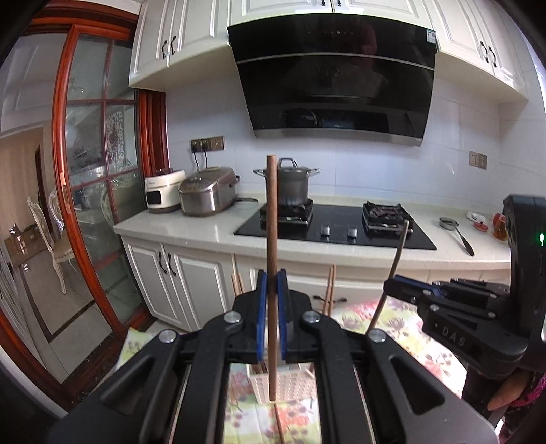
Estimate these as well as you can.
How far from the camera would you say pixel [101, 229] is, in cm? About 101.2 cm.
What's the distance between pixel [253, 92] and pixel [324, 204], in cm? Just about 68.6 cm.
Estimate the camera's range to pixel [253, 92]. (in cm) 85.5 cm.
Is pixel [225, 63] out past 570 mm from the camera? yes
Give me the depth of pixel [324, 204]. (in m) I'd say 1.117 m.
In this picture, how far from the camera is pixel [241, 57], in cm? Somewhere near 71.2 cm.
